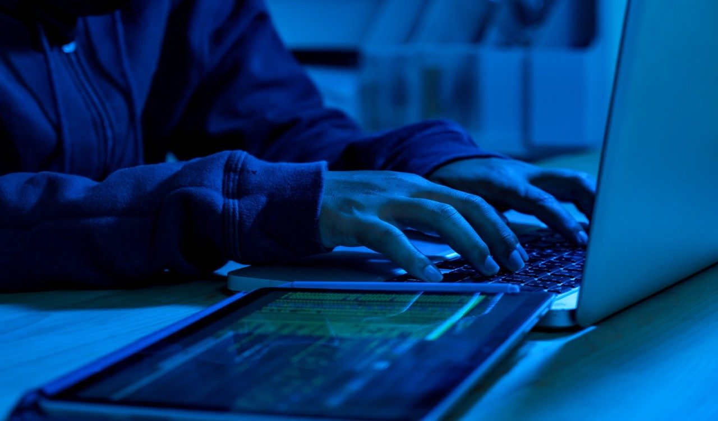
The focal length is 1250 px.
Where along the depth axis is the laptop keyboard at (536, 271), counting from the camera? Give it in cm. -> Estimated at 87.3 centimetres.
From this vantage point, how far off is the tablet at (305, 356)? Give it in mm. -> 686 millimetres, roughly.
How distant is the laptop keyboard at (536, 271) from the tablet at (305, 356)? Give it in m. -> They're about 0.245 metres apart.
